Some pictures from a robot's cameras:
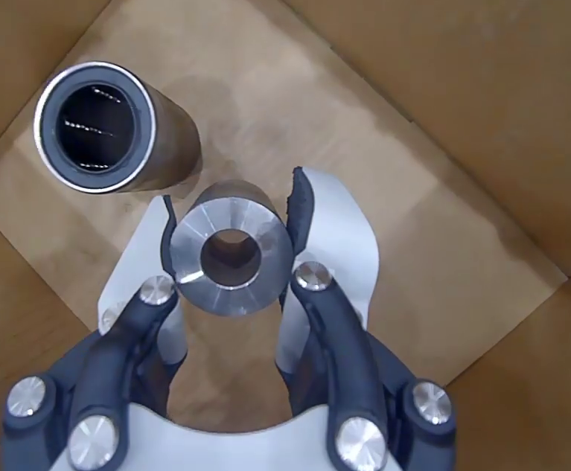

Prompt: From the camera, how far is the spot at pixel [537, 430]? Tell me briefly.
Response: Depth: 14.9 centimeters.

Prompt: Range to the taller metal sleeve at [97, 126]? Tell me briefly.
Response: The taller metal sleeve at [97, 126] sits about 13.7 centimeters away.

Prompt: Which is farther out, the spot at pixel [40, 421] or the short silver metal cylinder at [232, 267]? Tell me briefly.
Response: The short silver metal cylinder at [232, 267] sits farther back.

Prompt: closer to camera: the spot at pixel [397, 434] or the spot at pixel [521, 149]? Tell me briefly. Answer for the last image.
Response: Closer: the spot at pixel [397, 434]

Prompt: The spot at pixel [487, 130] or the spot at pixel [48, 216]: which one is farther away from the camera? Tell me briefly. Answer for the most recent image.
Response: The more distant is the spot at pixel [48, 216].

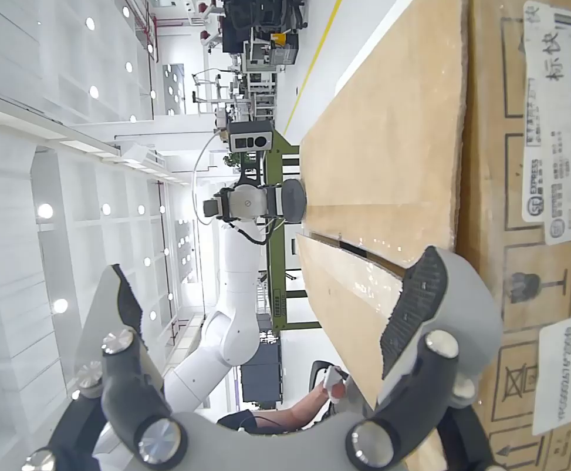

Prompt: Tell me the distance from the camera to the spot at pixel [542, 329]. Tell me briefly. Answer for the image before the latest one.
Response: That's 18.5 centimeters.

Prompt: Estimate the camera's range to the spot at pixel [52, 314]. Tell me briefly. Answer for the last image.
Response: The spot at pixel [52, 314] sits about 406.7 centimeters away.

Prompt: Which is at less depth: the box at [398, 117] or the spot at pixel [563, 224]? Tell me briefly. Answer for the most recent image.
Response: The spot at pixel [563, 224] is the nearer one.

